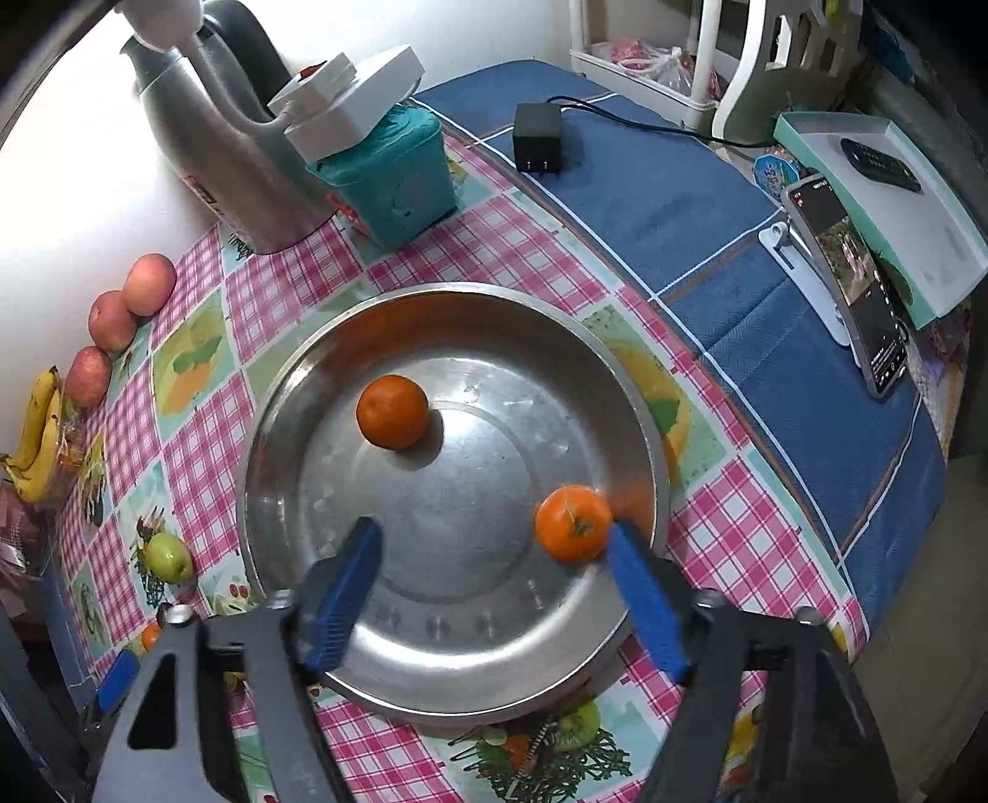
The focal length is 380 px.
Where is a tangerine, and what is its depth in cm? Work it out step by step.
Position in the image: (393, 405)
Opposite edges: (360, 396), (426, 429)
Size in pixels = √((426 − 360)² + (429 − 396)²) = 74 px
Physical size ≈ 4.0 cm
Depth = focal length × physical size / size in pixels = 380 × 4.0 / 74 = 20.5 cm
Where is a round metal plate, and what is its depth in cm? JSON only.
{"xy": [475, 628], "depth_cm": 18.5}
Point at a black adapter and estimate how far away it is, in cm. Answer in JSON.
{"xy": [536, 132], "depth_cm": 22.5}
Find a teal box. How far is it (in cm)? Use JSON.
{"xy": [393, 182], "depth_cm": 19.7}
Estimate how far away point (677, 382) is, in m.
0.204
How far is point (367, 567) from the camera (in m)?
0.093
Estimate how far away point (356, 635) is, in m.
0.187
